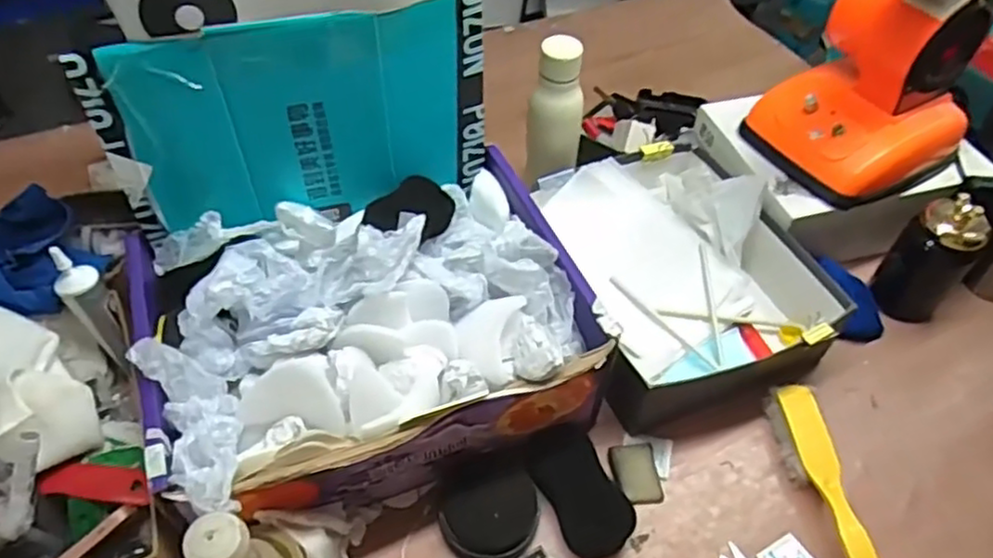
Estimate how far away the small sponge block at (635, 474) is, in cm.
70.5
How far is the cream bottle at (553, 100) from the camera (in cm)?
84.5
